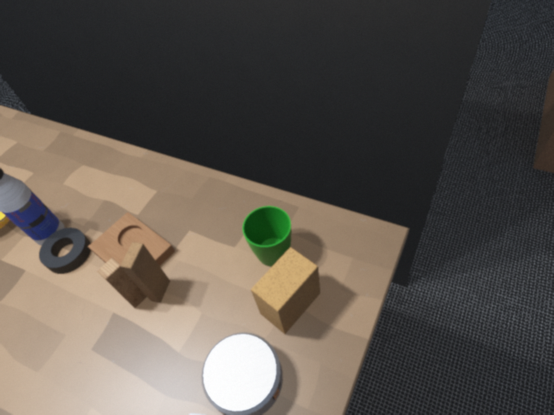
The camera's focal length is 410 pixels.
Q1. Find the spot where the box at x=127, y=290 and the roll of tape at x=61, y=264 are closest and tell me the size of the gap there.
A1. about 3.9 inches

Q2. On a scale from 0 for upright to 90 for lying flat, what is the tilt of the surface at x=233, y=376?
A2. about 90 deg

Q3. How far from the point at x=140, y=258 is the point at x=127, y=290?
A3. about 2.3 inches

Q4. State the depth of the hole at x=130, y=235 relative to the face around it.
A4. about 0.3 inches

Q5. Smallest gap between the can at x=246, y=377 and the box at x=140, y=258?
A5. about 4.2 inches

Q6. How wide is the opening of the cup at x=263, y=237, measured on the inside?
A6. about 2.2 inches

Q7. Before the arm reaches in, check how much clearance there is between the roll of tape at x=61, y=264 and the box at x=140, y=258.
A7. about 4.8 inches

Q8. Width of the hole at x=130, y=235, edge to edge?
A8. about 1.4 inches

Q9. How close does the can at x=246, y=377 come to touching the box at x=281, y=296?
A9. about 0.9 inches

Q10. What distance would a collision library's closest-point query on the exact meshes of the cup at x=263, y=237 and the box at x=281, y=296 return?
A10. about 0.7 inches

